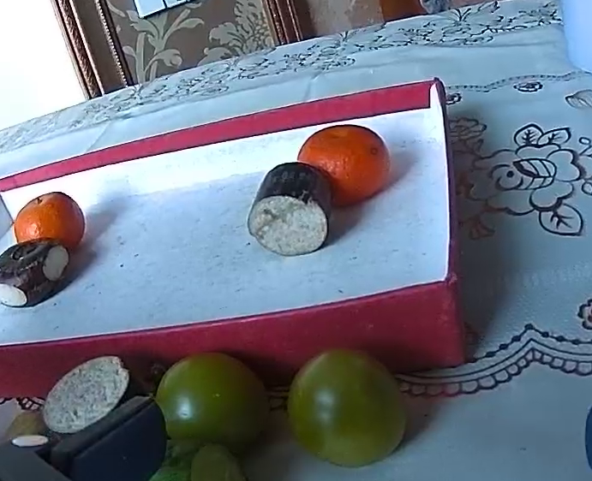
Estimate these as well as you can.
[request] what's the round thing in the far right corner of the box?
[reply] it's an orange citrus fruit that looks like a mandarin.
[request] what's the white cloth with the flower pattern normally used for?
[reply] it's used to cover and protect a table and make it look nice.
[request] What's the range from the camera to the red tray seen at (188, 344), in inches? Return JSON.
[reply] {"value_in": 7.9}
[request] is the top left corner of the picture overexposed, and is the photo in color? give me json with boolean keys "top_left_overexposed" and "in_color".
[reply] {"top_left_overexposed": true, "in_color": true}
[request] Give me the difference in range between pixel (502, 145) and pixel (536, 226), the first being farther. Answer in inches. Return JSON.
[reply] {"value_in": 2.9}
